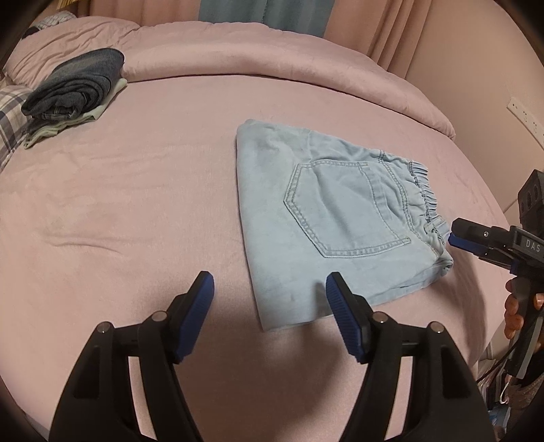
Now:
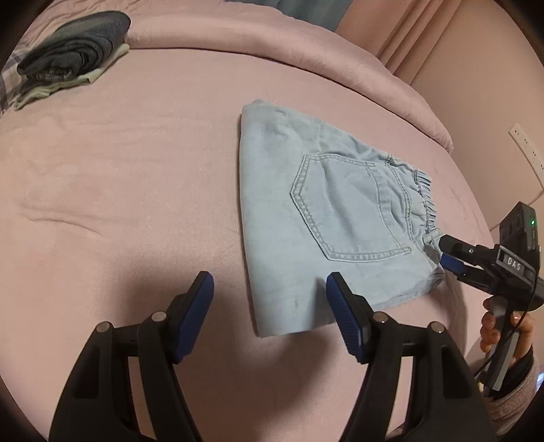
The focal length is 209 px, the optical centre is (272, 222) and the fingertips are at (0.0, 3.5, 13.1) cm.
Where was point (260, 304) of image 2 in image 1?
[261, 301]
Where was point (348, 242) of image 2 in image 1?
[344, 240]
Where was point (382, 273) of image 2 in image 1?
[379, 265]
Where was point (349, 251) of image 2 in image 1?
[345, 248]
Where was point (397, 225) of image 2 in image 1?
[396, 218]
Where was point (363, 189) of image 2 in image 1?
[357, 189]
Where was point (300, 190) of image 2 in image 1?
[293, 197]
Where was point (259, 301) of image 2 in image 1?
[260, 298]
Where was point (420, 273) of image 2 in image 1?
[421, 262]
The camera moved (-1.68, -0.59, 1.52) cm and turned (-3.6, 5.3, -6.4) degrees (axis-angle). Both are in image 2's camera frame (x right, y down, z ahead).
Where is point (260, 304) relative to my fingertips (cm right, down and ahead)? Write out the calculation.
In image 1: (261, 301)
Lens distortion: small
Corrected for the turn = (261, 301) rotated by (3.6, -5.3, 6.4) degrees = (234, 284)
Shift in x = 234 - 260 = -26 px
Pixels from centre = 234 - 272 = -38 px
Depth = (focal length * move right - pixels from centre * move ahead) / shift = (209 * (-1.68) - (-38) * 1.52) / (-26) = (-351.12 - (-57.76)) / (-26) = -293.36 / (-26) = 11.3 cm
Right of the camera ≈ -0.7 cm
Down from the camera ≈ 4.7 cm
Offset = (right, down, depth) - fingertips = (-0.7, 4.7, 11.3) - (0.0, 3.5, 13.1) = (-0.7, 1.2, -1.8) cm
Between the fingers? yes
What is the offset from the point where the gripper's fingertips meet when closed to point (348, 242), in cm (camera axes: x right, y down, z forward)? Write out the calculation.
In image 1: (344, 240)
Lens distortion: small
Corrected for the turn = (344, 240) rotated by (3.6, -5.3, 6.4) degrees = (321, 233)
Shift in x = 321 - 348 = -27 px
Pixels from centre = 321 - 272 = 49 px
Depth = (focal length * move right - pixels from centre * move ahead) / shift = (209 * (-1.68) - 49 * 1.52) / (-27) = (-351.12 - 74.48) / (-27) = -425.6 / (-27) = 15.8 cm
Right of the camera ≈ 6.0 cm
Down from the camera ≈ 1.6 cm
Offset = (right, down, depth) - fingertips = (6.0, 1.6, 15.8) - (0.0, 3.5, 13.1) = (6.0, -1.9, 2.7) cm
Between the fingers? no
